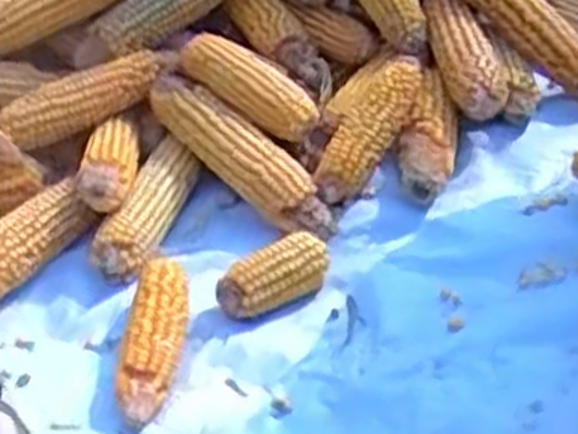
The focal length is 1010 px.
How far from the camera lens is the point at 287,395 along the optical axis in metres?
0.721

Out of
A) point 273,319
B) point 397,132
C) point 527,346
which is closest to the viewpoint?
point 527,346

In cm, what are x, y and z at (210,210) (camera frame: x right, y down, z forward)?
(-6.7, -0.5, 87.0)

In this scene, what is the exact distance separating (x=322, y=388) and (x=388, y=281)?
0.343 ft

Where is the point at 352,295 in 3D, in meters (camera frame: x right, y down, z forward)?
(0.048, 0.060, 0.770)

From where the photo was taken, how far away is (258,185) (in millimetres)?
822

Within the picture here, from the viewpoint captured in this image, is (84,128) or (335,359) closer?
(335,359)

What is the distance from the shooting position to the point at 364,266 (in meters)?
0.785

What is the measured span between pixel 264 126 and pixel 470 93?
0.174 meters

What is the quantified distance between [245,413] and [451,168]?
0.258 meters

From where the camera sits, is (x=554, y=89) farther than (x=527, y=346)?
Yes

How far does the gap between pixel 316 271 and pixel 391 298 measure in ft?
0.197

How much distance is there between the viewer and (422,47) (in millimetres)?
879

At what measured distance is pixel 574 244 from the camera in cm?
75.6

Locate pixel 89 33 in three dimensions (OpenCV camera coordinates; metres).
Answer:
(-0.177, -0.163, 0.902)

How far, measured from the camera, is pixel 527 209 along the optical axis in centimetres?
79.1

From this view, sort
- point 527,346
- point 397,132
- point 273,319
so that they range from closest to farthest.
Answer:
point 527,346 < point 273,319 < point 397,132

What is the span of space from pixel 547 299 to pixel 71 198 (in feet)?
1.272

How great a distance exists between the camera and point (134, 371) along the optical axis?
707 millimetres

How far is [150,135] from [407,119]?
0.748 feet

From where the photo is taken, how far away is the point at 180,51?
0.862 m

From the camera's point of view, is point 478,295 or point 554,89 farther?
point 554,89

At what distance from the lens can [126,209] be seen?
821mm
